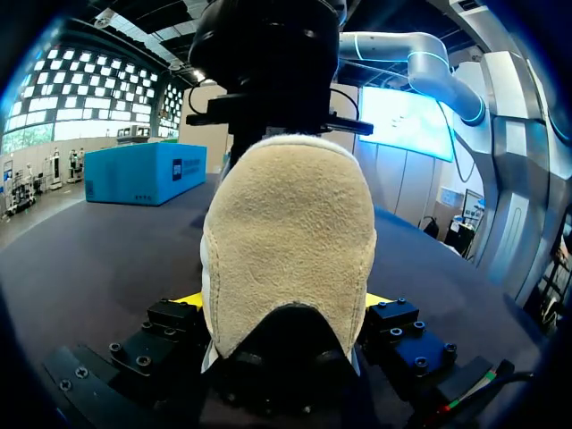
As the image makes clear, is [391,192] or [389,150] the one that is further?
[391,192]

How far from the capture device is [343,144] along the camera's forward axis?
1995 mm

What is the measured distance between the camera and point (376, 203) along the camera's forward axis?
2255 millimetres

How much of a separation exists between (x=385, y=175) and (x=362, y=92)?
1082mm

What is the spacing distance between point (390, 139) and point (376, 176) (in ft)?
1.977

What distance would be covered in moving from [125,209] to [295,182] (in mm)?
428

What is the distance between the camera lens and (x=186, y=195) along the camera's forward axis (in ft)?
1.527

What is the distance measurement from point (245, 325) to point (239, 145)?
0.111 meters

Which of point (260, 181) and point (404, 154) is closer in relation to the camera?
point (260, 181)

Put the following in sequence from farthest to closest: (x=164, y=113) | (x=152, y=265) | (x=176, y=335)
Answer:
(x=164, y=113) > (x=152, y=265) > (x=176, y=335)

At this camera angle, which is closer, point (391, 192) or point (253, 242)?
point (253, 242)

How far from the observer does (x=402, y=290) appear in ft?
0.565

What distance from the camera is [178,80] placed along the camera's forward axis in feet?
14.163

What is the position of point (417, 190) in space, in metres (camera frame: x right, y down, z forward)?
(1.883, -0.397, 2.166)

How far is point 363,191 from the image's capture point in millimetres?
70

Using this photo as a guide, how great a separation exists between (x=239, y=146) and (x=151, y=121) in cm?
642.6

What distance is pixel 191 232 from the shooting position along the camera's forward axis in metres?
0.260

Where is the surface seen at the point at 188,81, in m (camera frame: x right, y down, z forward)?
(-3.235, -4.611, 4.487)

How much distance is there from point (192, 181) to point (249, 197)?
571mm

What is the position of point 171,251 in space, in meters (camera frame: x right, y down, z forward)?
(-0.139, 0.040, 0.200)

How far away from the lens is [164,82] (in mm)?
3969

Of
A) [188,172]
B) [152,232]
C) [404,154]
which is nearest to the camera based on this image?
[152,232]

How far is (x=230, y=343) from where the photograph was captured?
0.203 ft
